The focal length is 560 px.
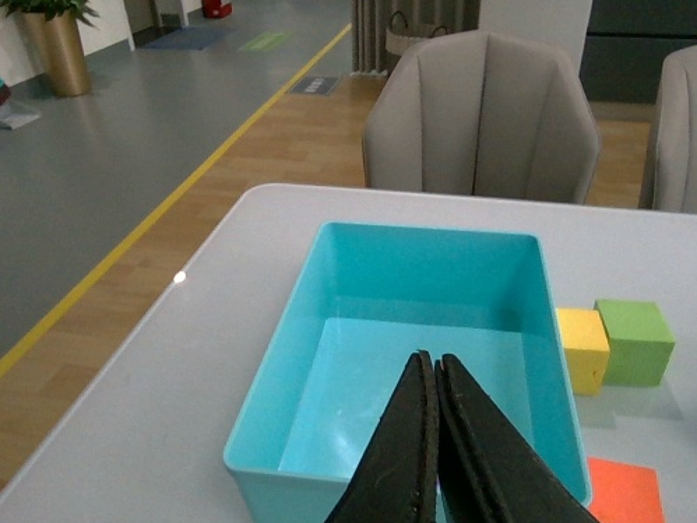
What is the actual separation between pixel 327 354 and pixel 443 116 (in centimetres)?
53.6

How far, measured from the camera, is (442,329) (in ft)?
2.053

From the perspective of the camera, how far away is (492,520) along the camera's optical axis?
0.209ft

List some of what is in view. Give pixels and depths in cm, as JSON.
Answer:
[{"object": "turquoise bin", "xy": [354, 278], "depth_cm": 66.3}]

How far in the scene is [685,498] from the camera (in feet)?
1.458

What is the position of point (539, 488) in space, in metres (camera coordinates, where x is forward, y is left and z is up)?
(0.066, -0.023, -0.027)

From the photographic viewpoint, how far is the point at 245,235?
0.841 metres

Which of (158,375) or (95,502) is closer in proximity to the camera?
(95,502)

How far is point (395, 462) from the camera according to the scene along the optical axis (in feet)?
0.233

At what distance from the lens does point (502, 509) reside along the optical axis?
0.063m

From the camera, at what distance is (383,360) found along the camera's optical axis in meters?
0.591

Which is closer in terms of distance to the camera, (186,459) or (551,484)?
(551,484)

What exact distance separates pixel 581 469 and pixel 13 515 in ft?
1.464

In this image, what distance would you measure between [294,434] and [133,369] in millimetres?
201

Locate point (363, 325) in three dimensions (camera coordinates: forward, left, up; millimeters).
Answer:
(640, -18, -73)

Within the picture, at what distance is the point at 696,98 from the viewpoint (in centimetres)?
89.6

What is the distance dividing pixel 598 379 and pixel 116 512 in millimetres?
441

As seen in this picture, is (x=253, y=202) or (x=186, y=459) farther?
(x=253, y=202)
